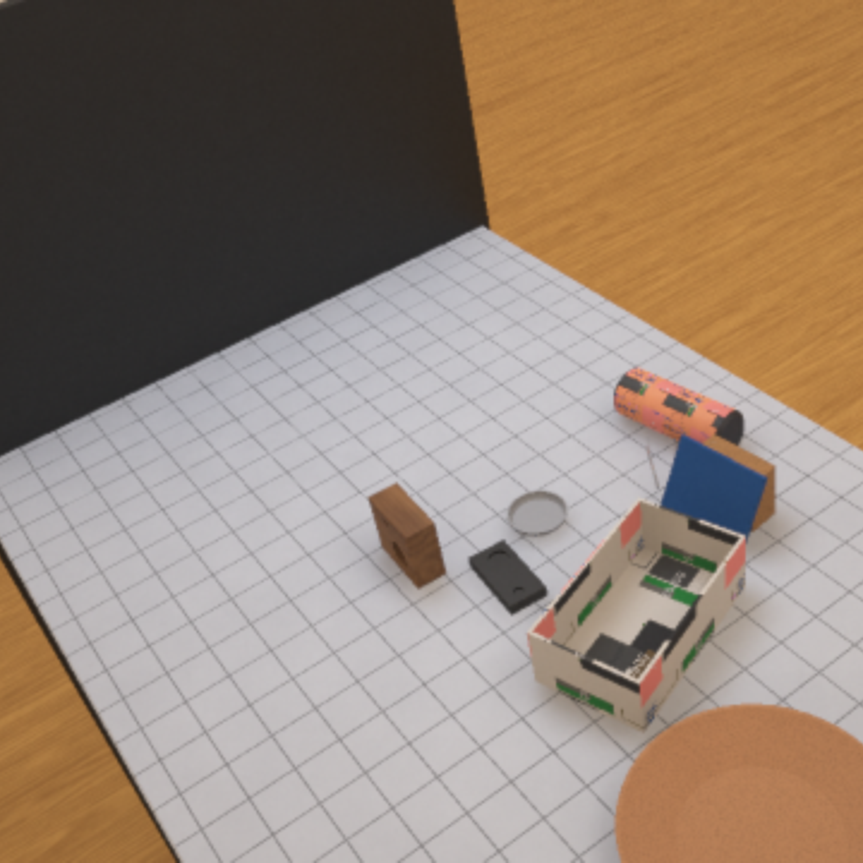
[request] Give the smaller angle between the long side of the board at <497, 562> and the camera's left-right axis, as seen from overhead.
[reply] about 62°
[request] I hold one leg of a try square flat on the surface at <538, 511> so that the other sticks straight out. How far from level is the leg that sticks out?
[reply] about 88°
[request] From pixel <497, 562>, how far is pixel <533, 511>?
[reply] about 3.1 inches
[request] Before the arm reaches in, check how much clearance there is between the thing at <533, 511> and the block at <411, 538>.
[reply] about 3.1 inches
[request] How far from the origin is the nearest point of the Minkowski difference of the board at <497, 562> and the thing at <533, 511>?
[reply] about 0.7 inches
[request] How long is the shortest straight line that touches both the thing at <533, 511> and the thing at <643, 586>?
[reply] about 3.1 inches
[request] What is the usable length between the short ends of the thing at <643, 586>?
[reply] about 6.9 inches
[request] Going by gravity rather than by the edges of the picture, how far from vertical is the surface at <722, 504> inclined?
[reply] about 28°
